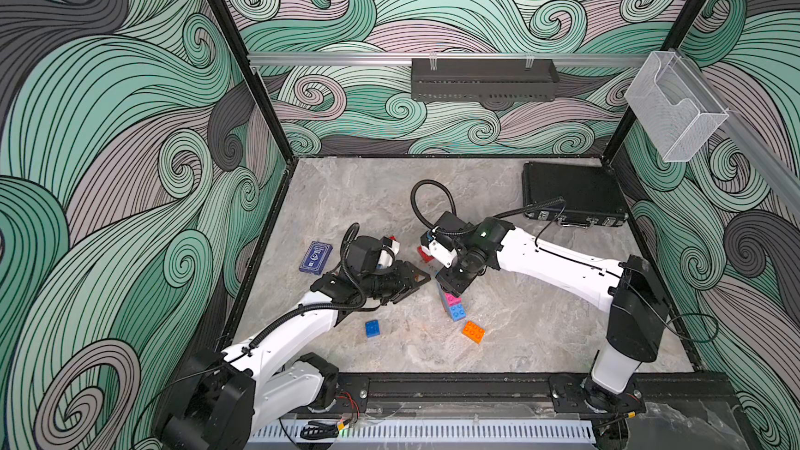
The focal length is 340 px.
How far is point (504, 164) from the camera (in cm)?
121.6
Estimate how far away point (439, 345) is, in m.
0.82
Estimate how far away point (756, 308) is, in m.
0.71
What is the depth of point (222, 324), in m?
0.90
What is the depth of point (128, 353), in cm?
62.1
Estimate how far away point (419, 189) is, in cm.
71.6
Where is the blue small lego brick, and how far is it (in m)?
(373, 329), 0.835 m
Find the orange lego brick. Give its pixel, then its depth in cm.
(471, 330), 83.3 cm
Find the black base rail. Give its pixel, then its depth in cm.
(402, 391), 77.1 cm
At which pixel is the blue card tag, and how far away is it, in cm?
(314, 261), 94.5 cm
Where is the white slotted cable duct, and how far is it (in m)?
(535, 429), 0.715 m
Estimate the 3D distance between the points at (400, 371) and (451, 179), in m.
0.61
